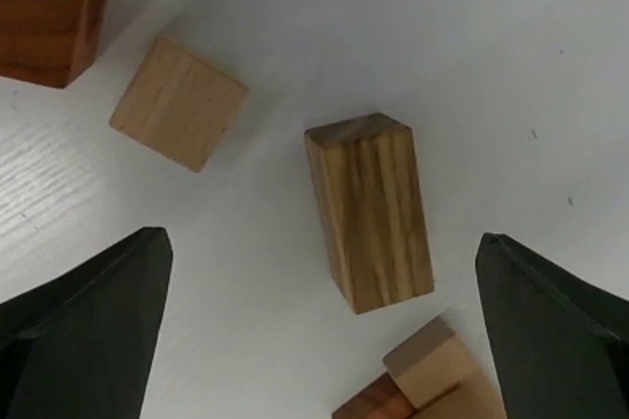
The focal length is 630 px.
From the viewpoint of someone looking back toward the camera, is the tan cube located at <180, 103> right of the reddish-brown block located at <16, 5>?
no
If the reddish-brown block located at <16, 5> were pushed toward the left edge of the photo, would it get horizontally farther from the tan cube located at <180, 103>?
yes
